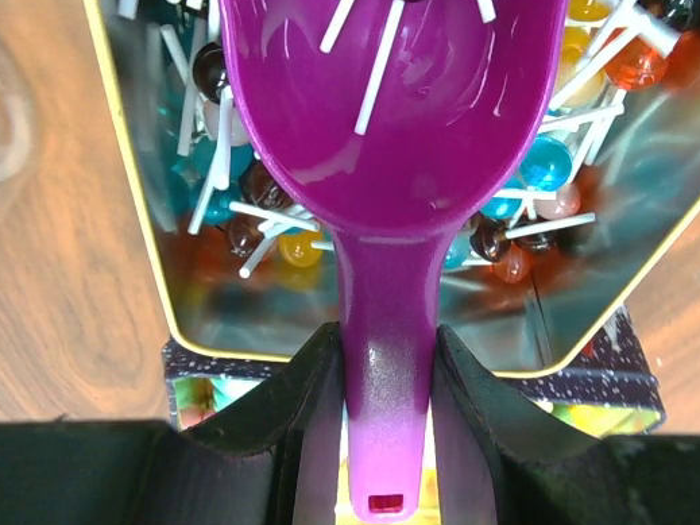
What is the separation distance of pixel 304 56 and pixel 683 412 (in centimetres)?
30.7

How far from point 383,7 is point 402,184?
34 mm

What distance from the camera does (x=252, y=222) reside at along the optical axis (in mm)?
154

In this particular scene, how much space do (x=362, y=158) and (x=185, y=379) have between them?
9.2cm

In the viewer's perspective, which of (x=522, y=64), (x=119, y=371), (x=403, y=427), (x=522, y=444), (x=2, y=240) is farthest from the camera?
(x=119, y=371)

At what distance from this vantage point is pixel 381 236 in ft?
0.327

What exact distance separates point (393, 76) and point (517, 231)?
7.3 cm

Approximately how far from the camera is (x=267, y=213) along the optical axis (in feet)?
0.490

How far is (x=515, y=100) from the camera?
9.4 centimetres

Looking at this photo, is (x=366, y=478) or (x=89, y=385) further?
(x=89, y=385)

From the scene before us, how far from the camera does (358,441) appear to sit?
5.10 inches

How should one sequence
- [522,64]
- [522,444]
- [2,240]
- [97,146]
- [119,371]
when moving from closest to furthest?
[522,444] → [522,64] → [97,146] → [2,240] → [119,371]

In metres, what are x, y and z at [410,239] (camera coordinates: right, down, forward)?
(0.012, -0.004, 0.100)

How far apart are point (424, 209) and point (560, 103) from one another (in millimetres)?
52

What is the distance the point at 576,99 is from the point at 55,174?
6.05 inches

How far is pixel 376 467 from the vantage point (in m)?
0.133

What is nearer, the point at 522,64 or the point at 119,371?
the point at 522,64

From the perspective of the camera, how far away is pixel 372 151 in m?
0.105

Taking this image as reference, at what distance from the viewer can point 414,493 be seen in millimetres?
136

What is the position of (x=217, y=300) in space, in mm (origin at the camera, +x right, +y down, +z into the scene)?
(-38, 11, 158)

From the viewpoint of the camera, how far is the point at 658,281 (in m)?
0.202

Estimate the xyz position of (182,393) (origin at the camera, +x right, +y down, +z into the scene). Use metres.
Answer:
(-0.050, 0.039, 0.163)

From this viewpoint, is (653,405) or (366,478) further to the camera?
(653,405)
